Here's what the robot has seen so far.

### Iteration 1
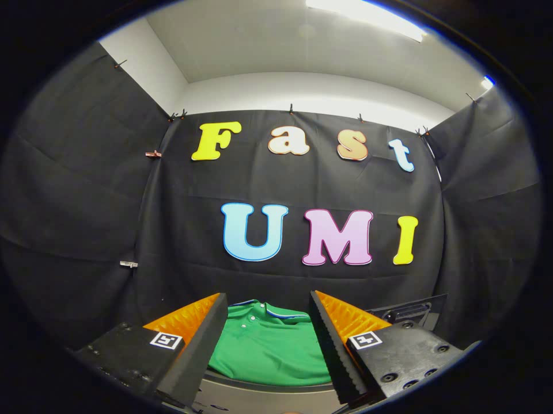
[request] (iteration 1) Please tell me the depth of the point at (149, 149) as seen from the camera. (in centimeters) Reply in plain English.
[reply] Close to 89 centimetres.
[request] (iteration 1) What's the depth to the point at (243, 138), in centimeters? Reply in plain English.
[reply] About 106 centimetres from the camera.

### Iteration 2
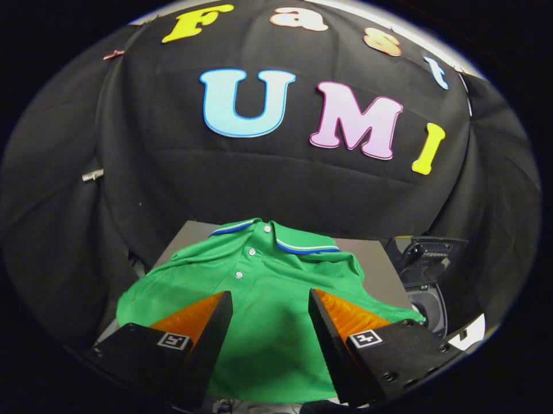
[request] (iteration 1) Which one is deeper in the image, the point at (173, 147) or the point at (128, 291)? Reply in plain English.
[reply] The point at (173, 147) is the more distant one.
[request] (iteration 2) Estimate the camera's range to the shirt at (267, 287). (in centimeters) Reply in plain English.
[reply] Roughly 18 centimetres from the viewpoint.
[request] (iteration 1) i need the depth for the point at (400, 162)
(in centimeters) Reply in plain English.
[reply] Roughly 100 centimetres from the viewpoint.
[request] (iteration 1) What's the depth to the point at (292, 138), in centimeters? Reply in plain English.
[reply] It's about 106 centimetres away.
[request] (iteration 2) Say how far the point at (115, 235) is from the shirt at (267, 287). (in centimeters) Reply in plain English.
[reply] The distance is about 89 centimetres.
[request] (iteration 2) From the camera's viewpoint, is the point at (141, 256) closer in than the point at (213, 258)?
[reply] no
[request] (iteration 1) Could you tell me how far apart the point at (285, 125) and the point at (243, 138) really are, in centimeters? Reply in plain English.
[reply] About 28 centimetres apart.
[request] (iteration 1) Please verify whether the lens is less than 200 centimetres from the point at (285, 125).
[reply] yes
